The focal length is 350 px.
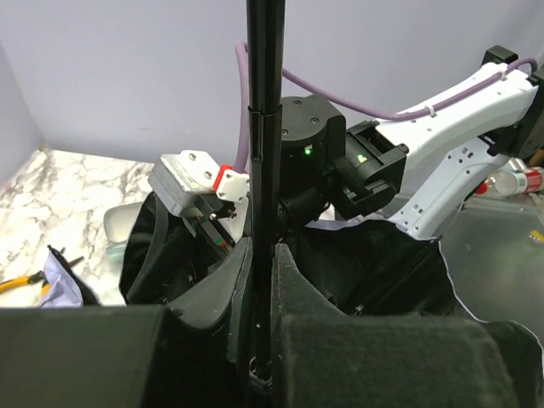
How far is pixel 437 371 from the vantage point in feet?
0.099

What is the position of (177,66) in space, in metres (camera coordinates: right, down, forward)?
(-0.192, -0.281, 0.714)

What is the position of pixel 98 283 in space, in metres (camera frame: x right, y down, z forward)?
(-0.304, 0.139, 0.608)

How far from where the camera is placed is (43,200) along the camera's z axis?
0.725 meters

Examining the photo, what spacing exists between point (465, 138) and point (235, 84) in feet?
1.616

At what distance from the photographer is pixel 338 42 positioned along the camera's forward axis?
0.655 metres

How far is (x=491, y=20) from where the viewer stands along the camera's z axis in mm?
617

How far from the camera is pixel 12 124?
0.751m

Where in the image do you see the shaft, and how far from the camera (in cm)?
(263,126), 9.3 cm

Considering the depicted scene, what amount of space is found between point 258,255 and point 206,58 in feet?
2.190

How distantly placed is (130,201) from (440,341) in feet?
2.587

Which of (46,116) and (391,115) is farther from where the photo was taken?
(46,116)

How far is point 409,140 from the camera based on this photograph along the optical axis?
33.9cm

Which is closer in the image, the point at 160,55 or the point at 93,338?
the point at 93,338

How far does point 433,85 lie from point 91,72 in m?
0.710

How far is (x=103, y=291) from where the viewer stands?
0.598 metres

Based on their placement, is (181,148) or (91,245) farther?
(181,148)

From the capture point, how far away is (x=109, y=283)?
611 millimetres
